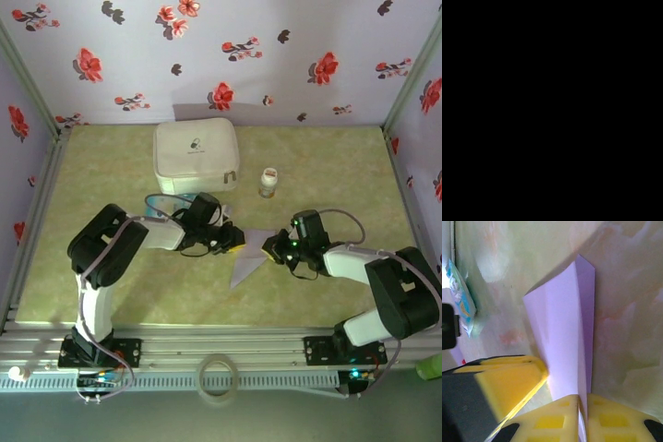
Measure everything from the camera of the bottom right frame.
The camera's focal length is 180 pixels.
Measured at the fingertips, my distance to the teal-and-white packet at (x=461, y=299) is 0.230m.
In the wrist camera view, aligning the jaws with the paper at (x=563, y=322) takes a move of 0.011m left and 0.030m up.
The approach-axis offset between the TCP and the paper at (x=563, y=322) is 0.034m.
